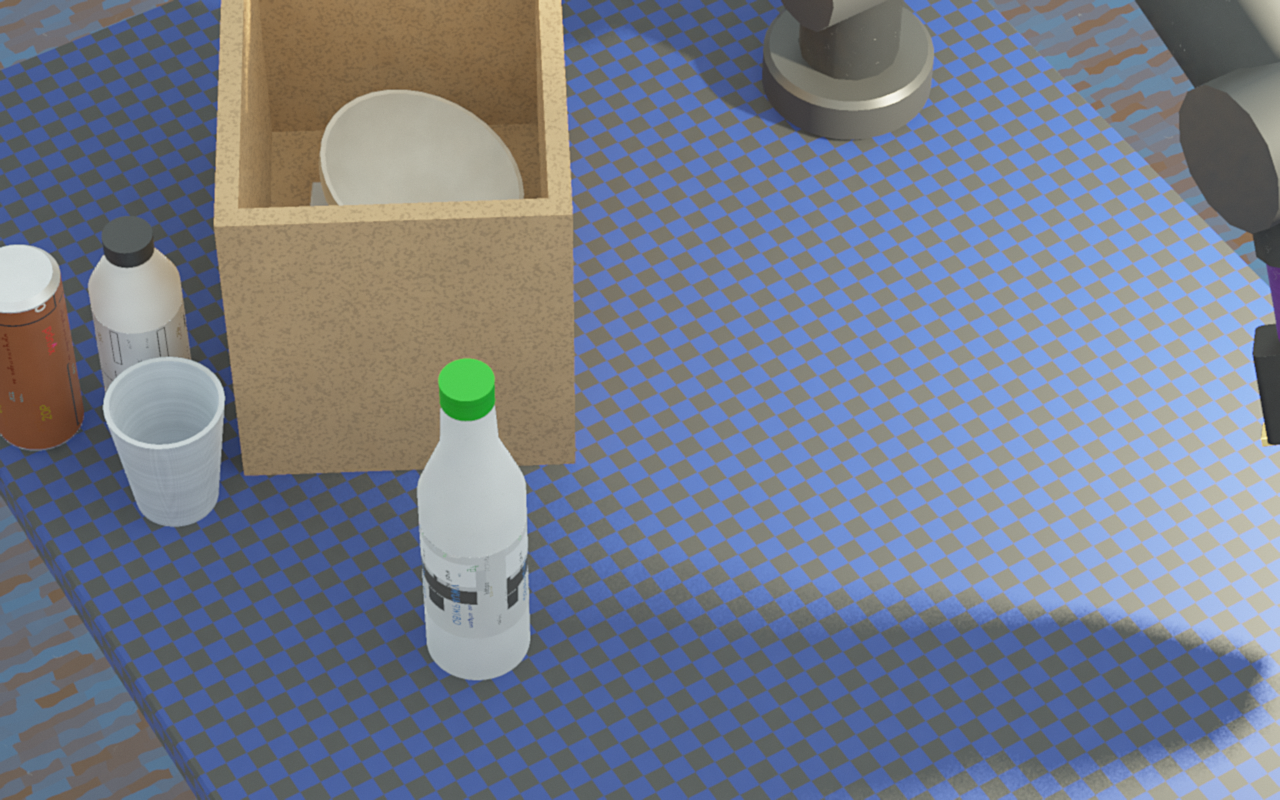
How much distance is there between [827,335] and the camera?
7.396 feet

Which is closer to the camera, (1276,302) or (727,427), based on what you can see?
(1276,302)

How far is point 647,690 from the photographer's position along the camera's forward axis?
207.7cm

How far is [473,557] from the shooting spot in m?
1.994

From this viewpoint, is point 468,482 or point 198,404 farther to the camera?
point 198,404

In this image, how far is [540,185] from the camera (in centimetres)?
233.2

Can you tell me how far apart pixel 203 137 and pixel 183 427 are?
27.7 centimetres

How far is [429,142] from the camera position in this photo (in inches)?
91.18

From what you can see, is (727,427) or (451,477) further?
(727,427)

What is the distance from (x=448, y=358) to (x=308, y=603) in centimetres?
16.6

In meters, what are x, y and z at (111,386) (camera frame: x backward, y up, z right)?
(-2.111, 0.008, -0.309)

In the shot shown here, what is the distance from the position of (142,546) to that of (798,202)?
488 mm

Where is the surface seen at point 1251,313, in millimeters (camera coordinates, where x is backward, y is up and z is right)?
(-2269, 54, 384)

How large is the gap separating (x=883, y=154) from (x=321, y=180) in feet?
1.233

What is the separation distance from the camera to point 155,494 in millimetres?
2124

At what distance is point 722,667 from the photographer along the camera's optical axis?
6.851 ft

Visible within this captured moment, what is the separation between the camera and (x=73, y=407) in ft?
7.143
